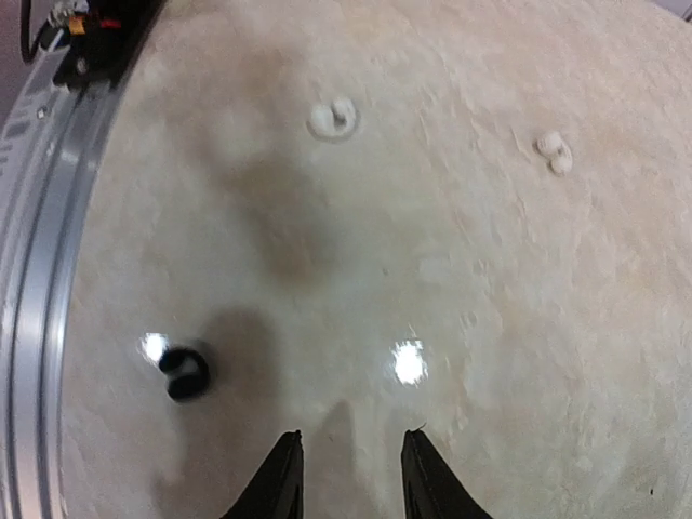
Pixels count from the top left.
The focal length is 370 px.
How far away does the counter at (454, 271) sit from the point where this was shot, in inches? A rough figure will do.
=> 7 in
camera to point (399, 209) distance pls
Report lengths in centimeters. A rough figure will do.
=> 19 cm
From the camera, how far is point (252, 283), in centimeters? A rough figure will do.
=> 18 cm
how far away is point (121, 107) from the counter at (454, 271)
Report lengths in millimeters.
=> 237 mm
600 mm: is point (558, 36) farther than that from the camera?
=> nope
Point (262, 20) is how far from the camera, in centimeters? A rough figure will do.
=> 23 cm
